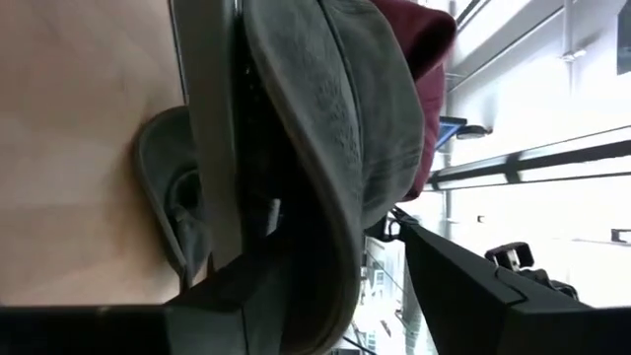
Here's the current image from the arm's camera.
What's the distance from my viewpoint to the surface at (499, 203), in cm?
306.5
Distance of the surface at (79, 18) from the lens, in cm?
21.6
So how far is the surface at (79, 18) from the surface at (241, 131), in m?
0.210
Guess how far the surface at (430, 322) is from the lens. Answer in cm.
8.9
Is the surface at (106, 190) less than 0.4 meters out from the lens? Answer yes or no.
yes
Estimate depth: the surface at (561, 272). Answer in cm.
232.9
